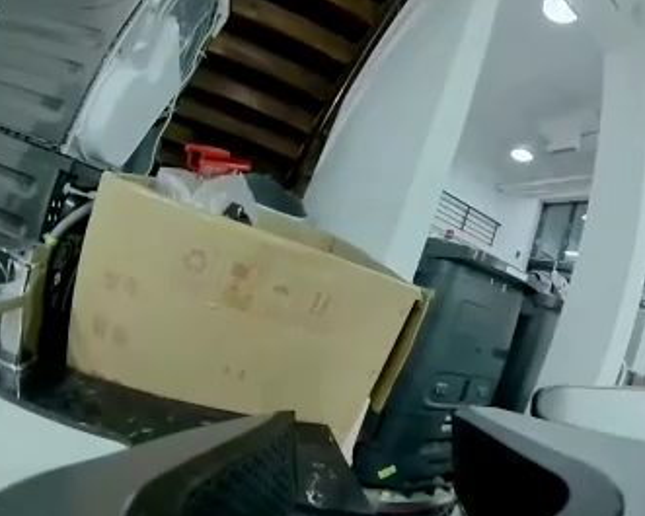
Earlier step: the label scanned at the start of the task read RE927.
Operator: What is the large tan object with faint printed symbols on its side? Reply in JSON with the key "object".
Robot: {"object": "cardboard box"}
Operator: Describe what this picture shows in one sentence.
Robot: A gripper's two jaws point towards an open cardboard box with assorted items in it, with dark wheeled bins, white walls and the underside of a wooden staircase behind.
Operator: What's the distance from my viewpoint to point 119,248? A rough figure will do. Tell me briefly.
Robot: Approximately 376 mm.
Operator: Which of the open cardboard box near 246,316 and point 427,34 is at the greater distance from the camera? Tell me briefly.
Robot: Point 427,34 sits farther back.
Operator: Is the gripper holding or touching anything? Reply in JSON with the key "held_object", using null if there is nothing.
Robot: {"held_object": null}
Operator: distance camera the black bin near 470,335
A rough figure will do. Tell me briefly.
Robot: The black bin near 470,335 sits about 912 mm away.
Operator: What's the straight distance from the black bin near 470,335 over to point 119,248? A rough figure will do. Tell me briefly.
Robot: Looks like 994 mm.
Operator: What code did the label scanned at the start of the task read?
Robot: RE927
